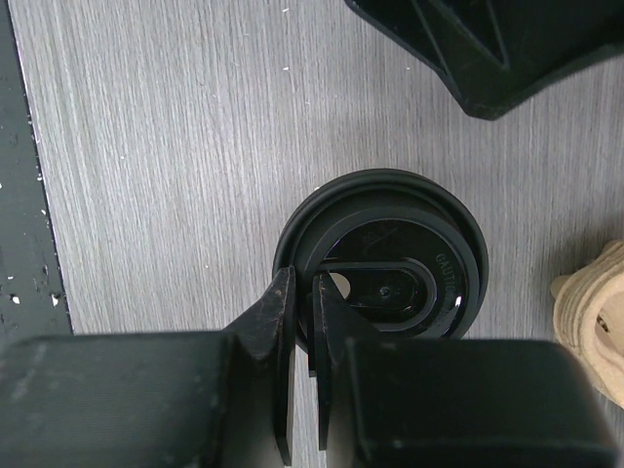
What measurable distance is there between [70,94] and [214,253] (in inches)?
5.54

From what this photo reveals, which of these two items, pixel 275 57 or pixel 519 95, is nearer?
pixel 519 95

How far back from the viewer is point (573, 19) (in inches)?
3.06

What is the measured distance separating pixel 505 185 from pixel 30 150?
0.324m

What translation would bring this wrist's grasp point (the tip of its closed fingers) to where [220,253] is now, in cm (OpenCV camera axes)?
(-6.3, -0.3, 12.2)

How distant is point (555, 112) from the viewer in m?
0.248

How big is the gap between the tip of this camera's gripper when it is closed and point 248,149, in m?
0.136

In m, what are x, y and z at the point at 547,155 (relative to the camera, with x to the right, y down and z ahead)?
(0.157, -0.052, 0.254)

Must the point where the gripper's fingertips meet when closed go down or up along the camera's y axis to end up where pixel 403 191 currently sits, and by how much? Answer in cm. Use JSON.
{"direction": "up", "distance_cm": 3.4}

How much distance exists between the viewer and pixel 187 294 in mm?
278

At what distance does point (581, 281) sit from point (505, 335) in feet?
0.266

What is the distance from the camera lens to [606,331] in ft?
0.829

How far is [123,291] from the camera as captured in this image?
0.278 metres

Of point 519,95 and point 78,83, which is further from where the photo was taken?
point 78,83

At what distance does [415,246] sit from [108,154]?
0.722 feet

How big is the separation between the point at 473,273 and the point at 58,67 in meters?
0.278

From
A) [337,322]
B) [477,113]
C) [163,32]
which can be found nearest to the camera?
[337,322]

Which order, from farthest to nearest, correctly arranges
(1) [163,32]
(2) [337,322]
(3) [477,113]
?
(1) [163,32]
(3) [477,113]
(2) [337,322]

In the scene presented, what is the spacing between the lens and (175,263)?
27.3 centimetres

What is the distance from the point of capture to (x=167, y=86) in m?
0.248

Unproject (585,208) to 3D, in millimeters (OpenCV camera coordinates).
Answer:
(188, -18, 261)

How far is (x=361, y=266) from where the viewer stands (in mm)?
140

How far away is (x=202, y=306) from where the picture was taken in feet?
0.916

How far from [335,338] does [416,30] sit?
88mm

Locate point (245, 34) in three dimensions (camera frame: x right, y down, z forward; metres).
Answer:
(-0.043, -0.126, 0.241)

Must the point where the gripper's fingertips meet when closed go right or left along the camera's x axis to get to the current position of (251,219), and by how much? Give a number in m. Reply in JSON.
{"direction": "left", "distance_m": 0.041}
